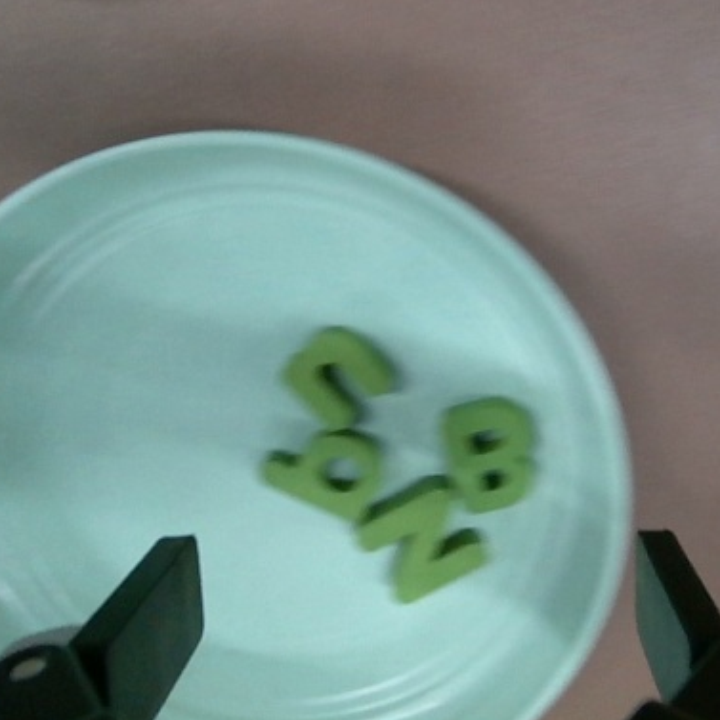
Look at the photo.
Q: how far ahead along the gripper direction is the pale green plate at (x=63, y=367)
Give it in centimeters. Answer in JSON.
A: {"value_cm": 5.0}
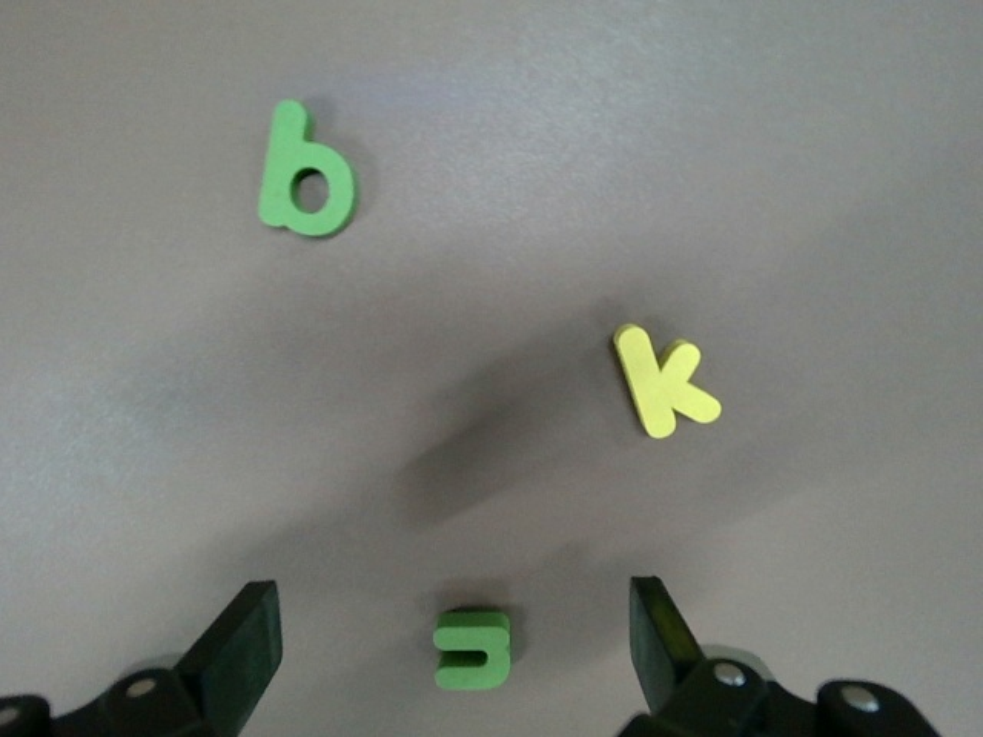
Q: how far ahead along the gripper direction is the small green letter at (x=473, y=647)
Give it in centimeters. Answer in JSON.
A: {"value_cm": 1.7}
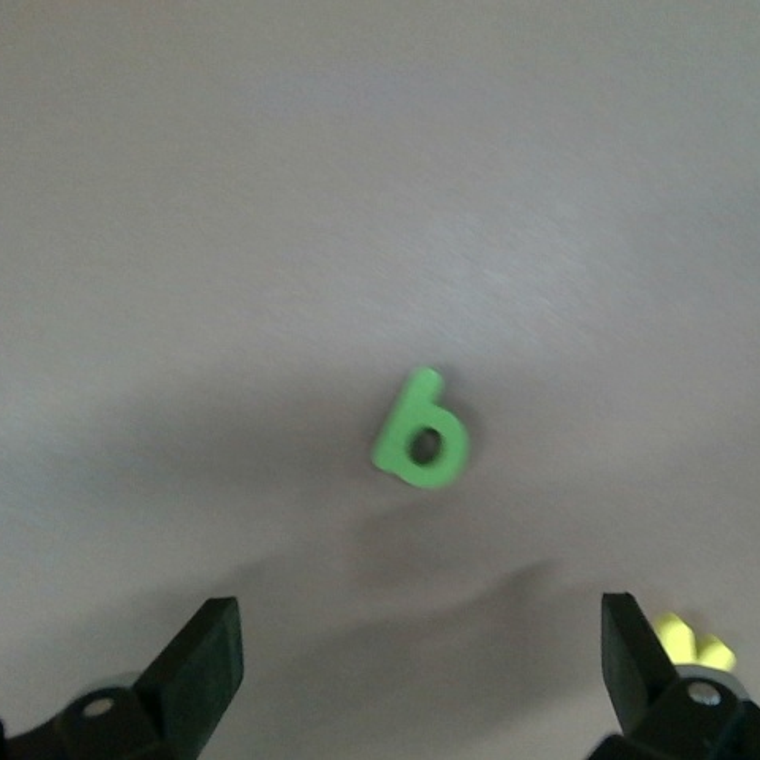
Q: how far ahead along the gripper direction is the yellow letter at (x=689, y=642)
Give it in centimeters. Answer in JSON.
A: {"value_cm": 1.8}
